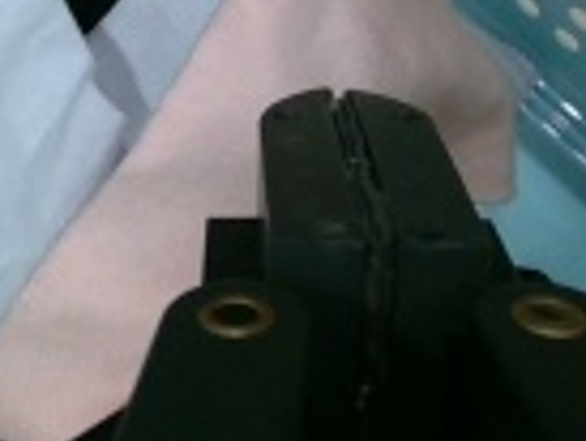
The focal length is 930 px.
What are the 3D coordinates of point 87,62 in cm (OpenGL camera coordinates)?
(-5.9, 4.5, -26.0)

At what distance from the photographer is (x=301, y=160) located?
0.093m

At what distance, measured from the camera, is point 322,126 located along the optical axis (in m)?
0.104

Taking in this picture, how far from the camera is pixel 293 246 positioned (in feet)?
0.261

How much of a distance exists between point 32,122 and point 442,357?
0.206m

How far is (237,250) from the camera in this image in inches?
3.75

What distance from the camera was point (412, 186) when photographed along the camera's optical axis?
86 mm

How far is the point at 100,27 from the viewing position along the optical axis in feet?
0.932

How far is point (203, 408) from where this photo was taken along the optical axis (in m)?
0.064

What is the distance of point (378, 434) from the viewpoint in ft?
0.276

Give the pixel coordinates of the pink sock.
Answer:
[293,27]

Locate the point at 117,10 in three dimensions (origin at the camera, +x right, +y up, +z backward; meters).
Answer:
(-0.054, 0.065, -0.282)
